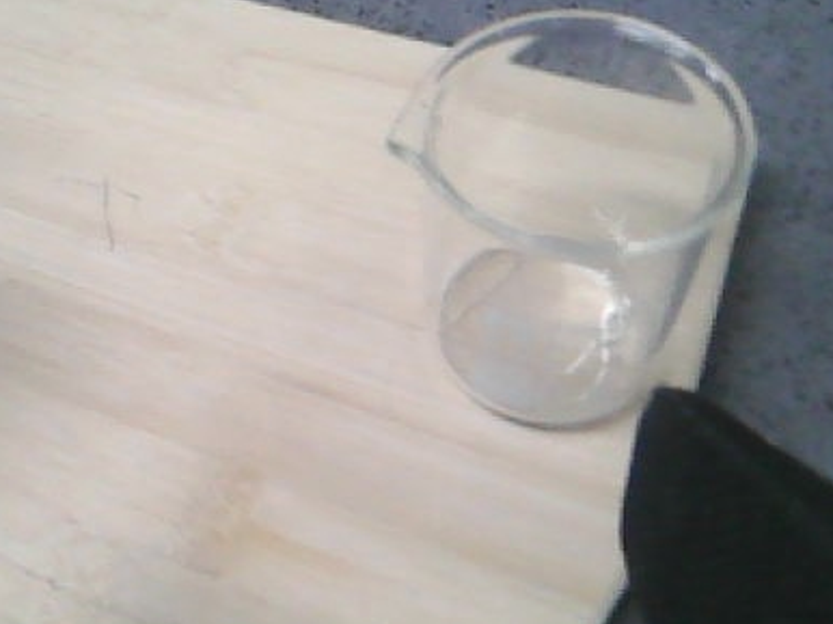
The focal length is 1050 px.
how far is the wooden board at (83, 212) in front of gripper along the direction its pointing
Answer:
4.6 in
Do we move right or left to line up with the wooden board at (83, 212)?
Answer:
left
